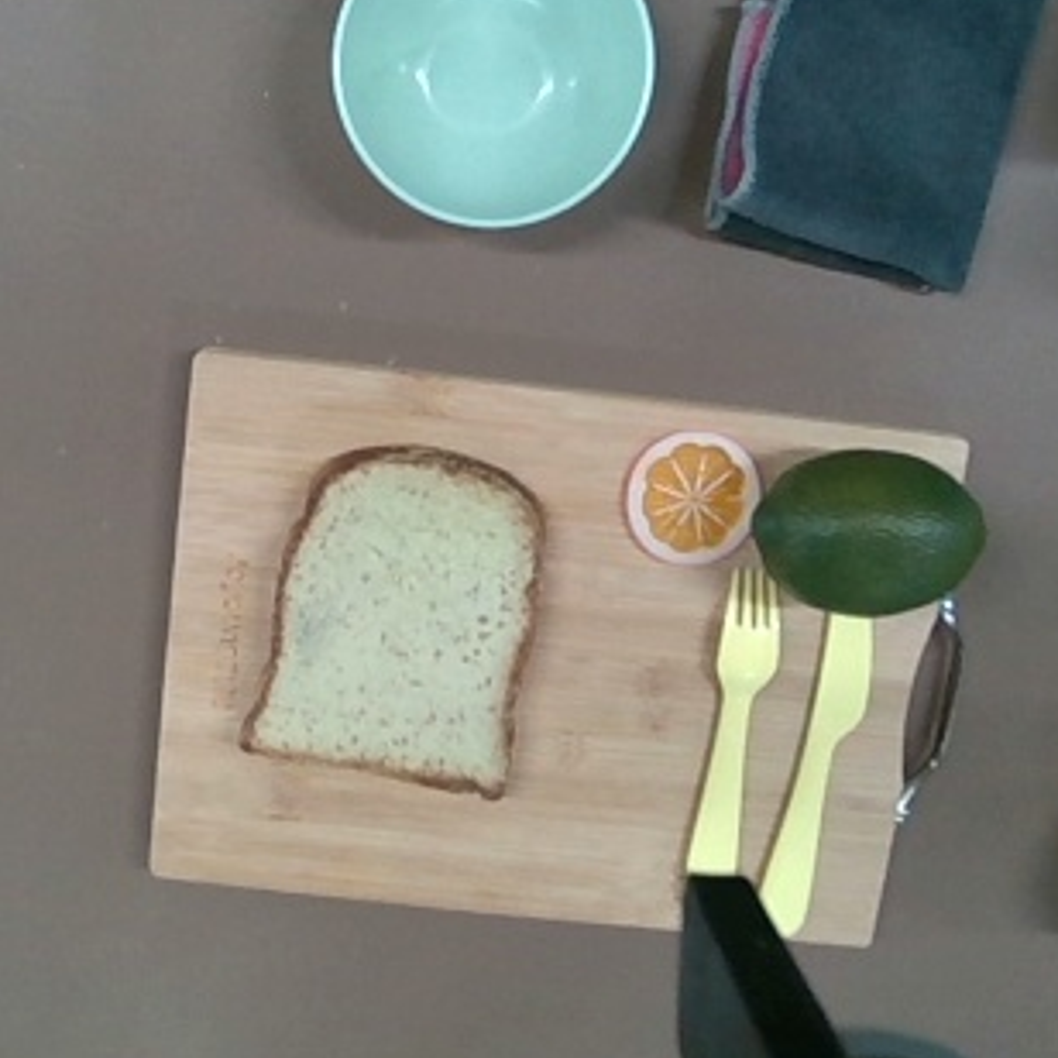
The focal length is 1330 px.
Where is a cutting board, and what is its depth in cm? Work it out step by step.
Pixel: (582, 843)
Opposite edges: (521, 915), (582, 393)
Size in pixels = sqrt((582 - 521)^2 + (915 - 393)^2) = 526 px
Real size: about 23.8 cm
Distance = focal length * real size / size in pixels = 1330 * 23.8 / 526 = 60.2 cm
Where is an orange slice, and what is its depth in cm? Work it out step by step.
Pixel: (692, 486)
Opposite edges: (692, 434), (692, 565)
Size in pixels = 565 - 434 = 131 px
Real size: about 5.6 cm
Distance = focal length * real size / size in pixels = 1330 * 5.6 / 131 = 56.9 cm
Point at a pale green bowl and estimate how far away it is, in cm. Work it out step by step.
Pixel: (492, 29)
Opposite edges: (334, 63), (654, 63)
Size in pixels = 654 - 334 = 320 px
Real size: about 12.0 cm
Distance = focal length * real size / size in pixels = 1330 * 12.0 / 320 = 49.9 cm
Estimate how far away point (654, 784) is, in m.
0.583
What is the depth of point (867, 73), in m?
0.529
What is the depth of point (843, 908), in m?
0.594
